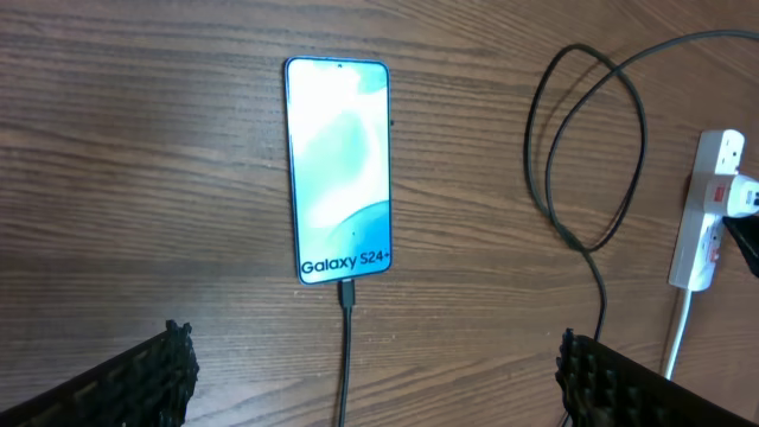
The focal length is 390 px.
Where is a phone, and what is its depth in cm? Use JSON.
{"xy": [338, 88], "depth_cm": 26.5}
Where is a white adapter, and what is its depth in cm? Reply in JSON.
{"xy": [720, 144], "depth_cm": 46.6}
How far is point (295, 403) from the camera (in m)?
0.30
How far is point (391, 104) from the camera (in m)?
0.29
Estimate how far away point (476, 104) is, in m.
0.33
